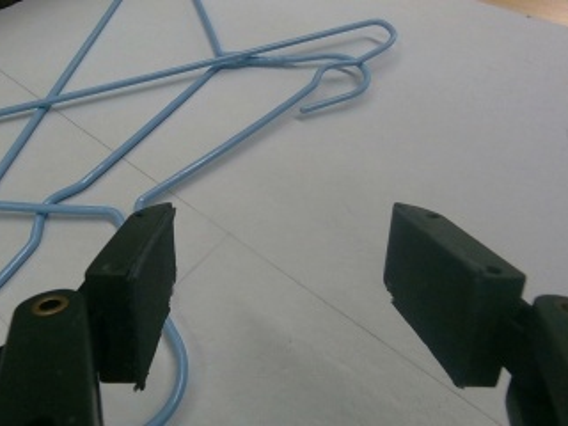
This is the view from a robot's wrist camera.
In the depth comparison of the surface at (524, 384) and the surface at (197, 22), the closer one is the surface at (524, 384).
The surface at (219, 137) is more remote from the camera than the surface at (283, 290) by 5.3 cm.
Between the surface at (105, 125) and the surface at (544, 283), the one closer to the camera is the surface at (544, 283).
The distance separating the surface at (524, 384) and the surface at (283, 290) is roughly 10.6 cm.
Seen from the camera, the surface at (251, 304) lies at a depth of 16.1 cm.
